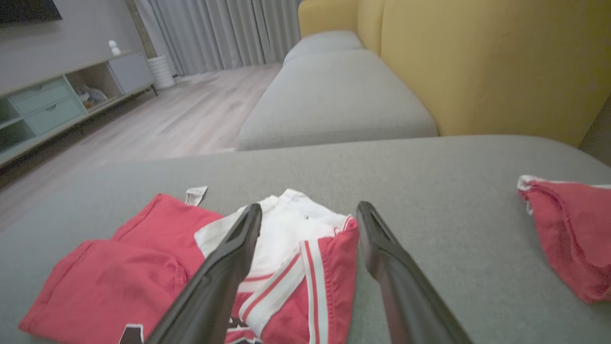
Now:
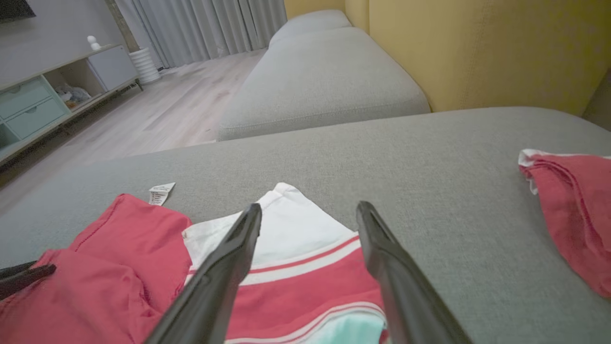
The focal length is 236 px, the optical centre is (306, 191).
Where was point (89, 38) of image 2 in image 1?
[110, 43]
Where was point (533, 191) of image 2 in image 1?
[530, 211]
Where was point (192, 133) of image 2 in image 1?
[205, 140]
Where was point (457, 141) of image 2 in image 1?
[464, 164]
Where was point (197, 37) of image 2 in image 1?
[213, 48]
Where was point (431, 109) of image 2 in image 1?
[439, 132]
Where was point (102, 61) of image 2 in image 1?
[121, 66]
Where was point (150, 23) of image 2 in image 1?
[168, 32]
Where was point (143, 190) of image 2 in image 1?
[177, 191]
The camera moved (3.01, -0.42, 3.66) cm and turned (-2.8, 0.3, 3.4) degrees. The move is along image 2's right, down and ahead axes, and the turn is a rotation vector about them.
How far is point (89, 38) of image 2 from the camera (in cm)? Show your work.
In image 1: (110, 43)
Lens distortion: too large to triangulate
Depth by eye: about 218.5 cm
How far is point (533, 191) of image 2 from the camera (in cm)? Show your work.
In image 1: (530, 211)
Lens distortion: too large to triangulate
Depth by eye: about 21.7 cm
